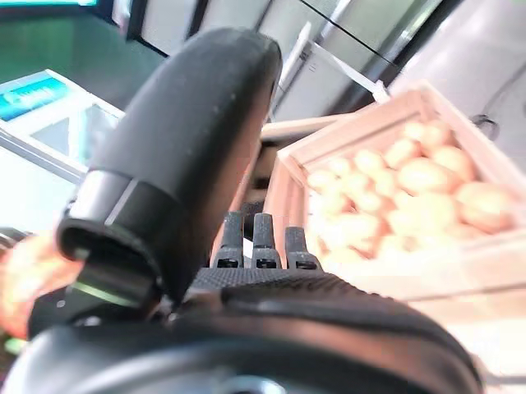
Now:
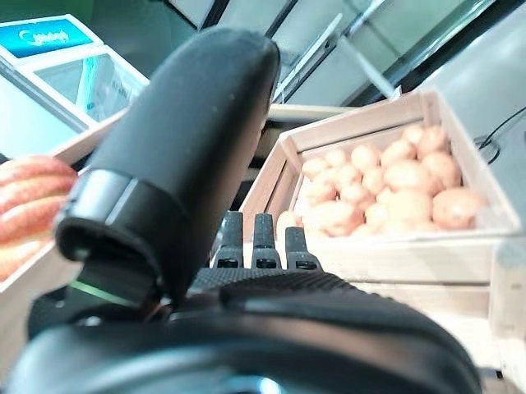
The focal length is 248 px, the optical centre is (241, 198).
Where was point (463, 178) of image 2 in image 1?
[480, 170]
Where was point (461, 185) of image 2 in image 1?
[479, 178]
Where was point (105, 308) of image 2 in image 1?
on the gripper
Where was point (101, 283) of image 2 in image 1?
on the gripper
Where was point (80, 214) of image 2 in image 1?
on the gripper
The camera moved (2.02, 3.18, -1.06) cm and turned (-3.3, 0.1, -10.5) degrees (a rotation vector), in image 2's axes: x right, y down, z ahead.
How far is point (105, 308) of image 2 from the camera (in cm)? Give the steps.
In image 1: it moves with the camera, so can't triangulate
Estimated depth ~ 5.3 cm
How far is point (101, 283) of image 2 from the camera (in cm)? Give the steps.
In image 1: it moves with the camera, so can't triangulate
Estimated depth ~ 5.3 cm
